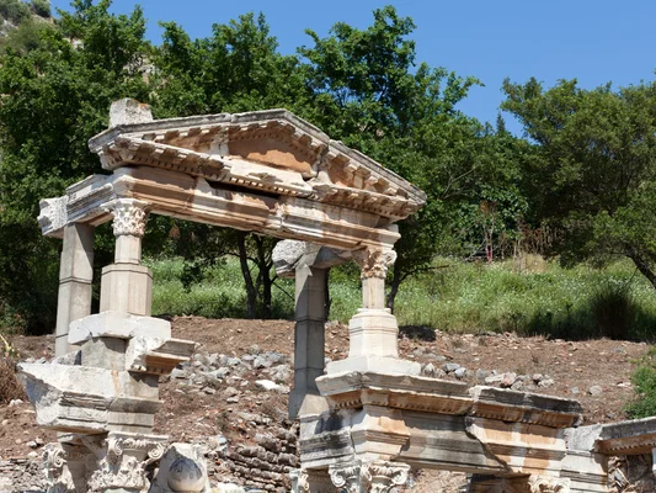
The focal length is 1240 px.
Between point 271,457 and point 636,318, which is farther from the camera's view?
point 636,318

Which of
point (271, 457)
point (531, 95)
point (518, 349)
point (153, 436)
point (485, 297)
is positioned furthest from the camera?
point (531, 95)

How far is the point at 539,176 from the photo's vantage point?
3247cm

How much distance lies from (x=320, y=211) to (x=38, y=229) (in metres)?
13.3

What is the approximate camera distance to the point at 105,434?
581 inches

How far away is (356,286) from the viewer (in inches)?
1400

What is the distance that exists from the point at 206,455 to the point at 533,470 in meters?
6.45

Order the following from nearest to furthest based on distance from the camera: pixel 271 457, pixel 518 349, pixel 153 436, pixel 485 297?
pixel 153 436 < pixel 271 457 < pixel 518 349 < pixel 485 297

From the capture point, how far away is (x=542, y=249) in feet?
117

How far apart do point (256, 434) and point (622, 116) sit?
45.3ft

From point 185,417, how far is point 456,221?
36.8ft

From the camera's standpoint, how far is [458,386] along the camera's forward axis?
1488 cm

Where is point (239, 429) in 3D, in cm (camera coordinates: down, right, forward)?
(317, -154, 2155)

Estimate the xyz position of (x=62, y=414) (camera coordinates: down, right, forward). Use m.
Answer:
(1.93, -3.05, 14.28)

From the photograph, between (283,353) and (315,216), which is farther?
(283,353)

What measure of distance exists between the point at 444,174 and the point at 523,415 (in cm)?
1395

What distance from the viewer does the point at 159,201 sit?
1600 cm

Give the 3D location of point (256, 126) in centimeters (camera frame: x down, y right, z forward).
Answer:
(-163, -97, 1688)

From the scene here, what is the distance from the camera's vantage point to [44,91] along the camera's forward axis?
28.2m

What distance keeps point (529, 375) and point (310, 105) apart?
340 inches

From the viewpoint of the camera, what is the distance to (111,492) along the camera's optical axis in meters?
14.5

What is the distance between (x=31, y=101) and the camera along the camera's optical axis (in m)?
28.3

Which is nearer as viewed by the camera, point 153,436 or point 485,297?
point 153,436
